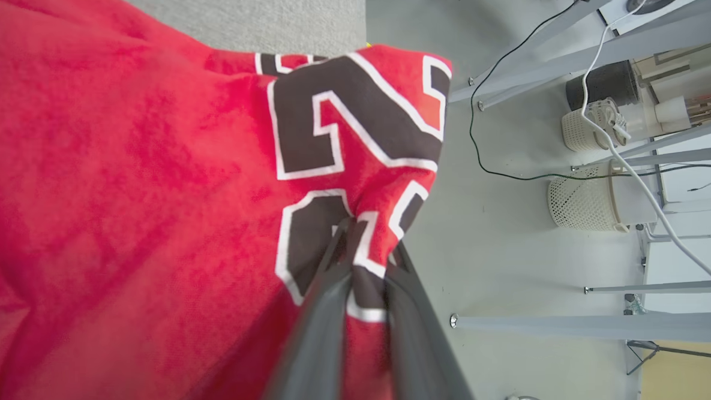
**Question:** Given the surface at (596,208) and the surface at (278,36), return the one farther from the camera.
A. the surface at (278,36) B. the surface at (596,208)
**Answer:** B

**Question:** Estimate how far the surface at (184,19) lies from the surface at (325,23) in the physical scene.
A. 16.4 centimetres B. 9.1 centimetres
**Answer:** B

**Question:** the depth at the surface at (172,8)?
A. 2.1 centimetres B. 7.4 centimetres C. 13.8 centimetres D. 4.0 centimetres
**Answer:** C

**Question:** What is the depth value of the surface at (325,23)?
A. 34.9 centimetres B. 19.7 centimetres
**Answer:** B

**Question:** From the viewpoint of this shot, is the surface at (184,19) under 30 centimetres away?
A. Yes B. No
**Answer:** A

**Question:** Compare the depth of the surface at (176,20) and the surface at (585,195); which is closer to the camera?
A. the surface at (585,195) B. the surface at (176,20)
**Answer:** B

**Question:** What's the straight distance from the surface at (596,208) over to the surface at (585,195)?
A. 11.6 centimetres B. 7.1 centimetres
**Answer:** B

**Question:** Measure the surface at (278,36) to the surface at (172,8), straight line.
A. 5.8 centimetres B. 3.2 centimetres C. 1.8 centimetres D. 10.3 centimetres
**Answer:** A

